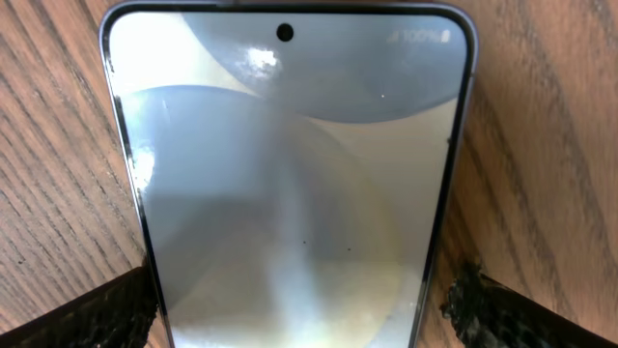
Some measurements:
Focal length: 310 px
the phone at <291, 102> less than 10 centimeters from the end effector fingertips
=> Yep
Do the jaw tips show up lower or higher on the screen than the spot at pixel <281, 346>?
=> Higher
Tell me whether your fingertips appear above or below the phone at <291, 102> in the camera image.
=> Below
